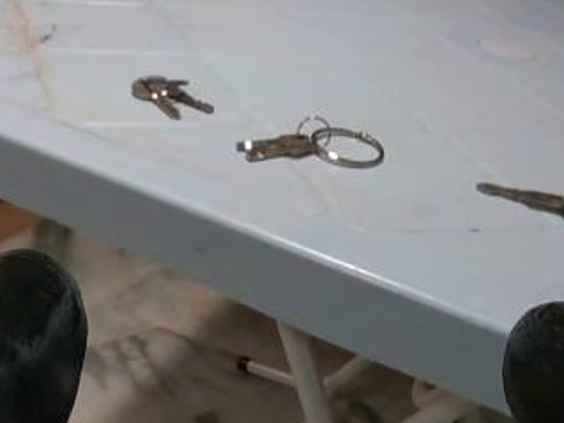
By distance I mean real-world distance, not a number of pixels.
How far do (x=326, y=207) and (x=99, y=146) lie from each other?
0.12 meters

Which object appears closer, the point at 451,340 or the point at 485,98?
the point at 451,340

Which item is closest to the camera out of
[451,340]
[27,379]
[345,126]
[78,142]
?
[27,379]

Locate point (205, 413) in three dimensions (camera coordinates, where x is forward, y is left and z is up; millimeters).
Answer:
(1119, 121, -321)

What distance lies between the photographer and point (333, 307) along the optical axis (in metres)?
0.31

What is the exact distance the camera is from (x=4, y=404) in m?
0.07

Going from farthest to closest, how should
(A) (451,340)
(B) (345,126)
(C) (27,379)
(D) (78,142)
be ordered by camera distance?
1. (B) (345,126)
2. (D) (78,142)
3. (A) (451,340)
4. (C) (27,379)

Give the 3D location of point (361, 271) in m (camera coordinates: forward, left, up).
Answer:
(0.305, -0.033, -0.026)

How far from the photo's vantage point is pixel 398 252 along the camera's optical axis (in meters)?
0.32

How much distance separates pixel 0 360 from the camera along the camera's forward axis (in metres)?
0.07

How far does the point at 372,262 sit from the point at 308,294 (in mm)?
31

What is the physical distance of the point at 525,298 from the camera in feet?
1.00

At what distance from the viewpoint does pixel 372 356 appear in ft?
1.03

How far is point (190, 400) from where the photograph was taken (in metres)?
1.14

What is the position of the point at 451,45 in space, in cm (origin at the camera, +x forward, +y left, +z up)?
(60.7, -13.8, 13.5)

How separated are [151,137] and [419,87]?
0.678ft

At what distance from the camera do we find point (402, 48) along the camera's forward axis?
0.58 metres

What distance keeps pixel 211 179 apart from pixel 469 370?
0.494 feet

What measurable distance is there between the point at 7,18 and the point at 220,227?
28.7 cm

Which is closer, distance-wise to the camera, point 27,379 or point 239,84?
point 27,379

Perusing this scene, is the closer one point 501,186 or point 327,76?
point 501,186

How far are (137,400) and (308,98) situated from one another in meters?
0.80

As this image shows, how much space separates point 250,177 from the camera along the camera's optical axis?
361 millimetres
